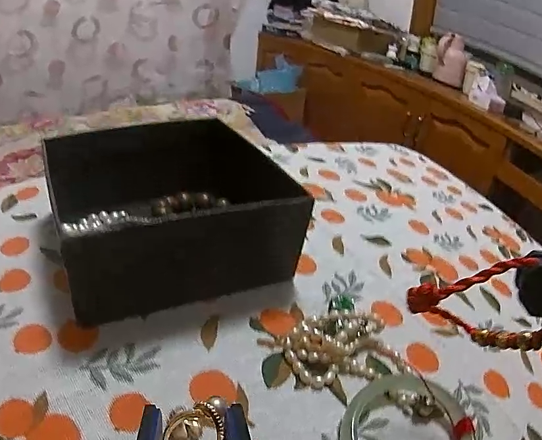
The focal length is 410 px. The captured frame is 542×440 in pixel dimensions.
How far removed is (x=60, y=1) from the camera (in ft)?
5.115

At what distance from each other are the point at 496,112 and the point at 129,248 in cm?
158.5

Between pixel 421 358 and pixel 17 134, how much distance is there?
4.303 ft

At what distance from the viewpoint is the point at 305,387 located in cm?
17.7

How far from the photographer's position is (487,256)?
1.076ft

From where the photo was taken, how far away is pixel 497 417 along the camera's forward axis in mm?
181

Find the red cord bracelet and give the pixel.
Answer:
(458, 290)

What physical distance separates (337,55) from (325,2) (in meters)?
0.287

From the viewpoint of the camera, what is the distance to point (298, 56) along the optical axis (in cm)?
201.1

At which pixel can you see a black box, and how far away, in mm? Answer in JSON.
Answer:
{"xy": [187, 263], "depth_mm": 191}

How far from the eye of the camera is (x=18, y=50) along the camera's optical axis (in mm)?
1555

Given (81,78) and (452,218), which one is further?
(81,78)

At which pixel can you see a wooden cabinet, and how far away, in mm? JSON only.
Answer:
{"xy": [424, 112], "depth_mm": 1482}

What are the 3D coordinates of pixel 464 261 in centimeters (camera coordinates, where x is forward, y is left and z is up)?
(30.8, -16.0, -2.5)

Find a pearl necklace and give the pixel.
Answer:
[333, 352]

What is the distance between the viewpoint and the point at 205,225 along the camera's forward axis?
18.4 centimetres

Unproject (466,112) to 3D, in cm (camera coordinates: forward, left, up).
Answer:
(133.1, -71.7, 42.3)

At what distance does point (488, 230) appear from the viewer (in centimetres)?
37.3

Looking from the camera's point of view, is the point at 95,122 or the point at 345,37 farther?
the point at 345,37

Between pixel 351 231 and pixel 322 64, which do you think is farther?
pixel 322 64

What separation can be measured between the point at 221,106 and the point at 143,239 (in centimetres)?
137.6
